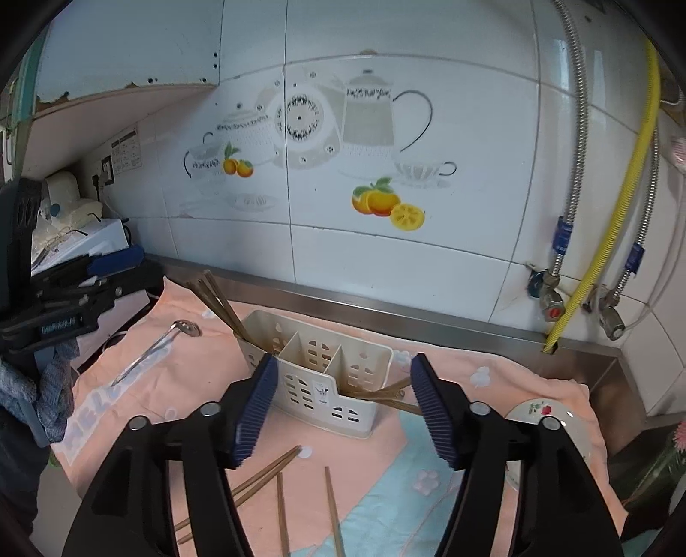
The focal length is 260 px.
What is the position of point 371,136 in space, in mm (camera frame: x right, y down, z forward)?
(36, -192, 285)

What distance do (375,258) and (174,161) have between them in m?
0.431

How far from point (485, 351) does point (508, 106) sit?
0.352 metres

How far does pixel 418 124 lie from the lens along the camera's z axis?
25.9 centimetres

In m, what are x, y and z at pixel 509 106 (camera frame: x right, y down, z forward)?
(0.195, -0.215, 0.203)

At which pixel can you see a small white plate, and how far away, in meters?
(544, 411), 0.310 meters

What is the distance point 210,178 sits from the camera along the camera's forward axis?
392 millimetres

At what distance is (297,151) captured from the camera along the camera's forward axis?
32.5 centimetres

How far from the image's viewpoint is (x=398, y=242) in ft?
1.162

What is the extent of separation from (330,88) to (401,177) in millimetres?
151

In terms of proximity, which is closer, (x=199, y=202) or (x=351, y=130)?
(x=351, y=130)

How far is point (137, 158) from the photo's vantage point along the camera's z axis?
1.370 ft

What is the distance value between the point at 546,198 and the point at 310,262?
1.195ft

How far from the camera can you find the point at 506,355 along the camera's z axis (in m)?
0.356

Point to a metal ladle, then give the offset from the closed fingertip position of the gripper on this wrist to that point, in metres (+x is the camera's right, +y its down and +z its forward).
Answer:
(188,328), offset (-0.318, 0.041, 0.347)

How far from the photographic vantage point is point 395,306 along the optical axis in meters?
0.405

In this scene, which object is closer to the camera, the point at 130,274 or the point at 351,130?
the point at 130,274

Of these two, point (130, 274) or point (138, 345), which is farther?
point (138, 345)

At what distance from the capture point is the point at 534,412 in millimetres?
315

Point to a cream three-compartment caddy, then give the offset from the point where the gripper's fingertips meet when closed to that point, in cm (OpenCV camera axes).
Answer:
(317,377), offset (-2.8, 5.6, 14.3)
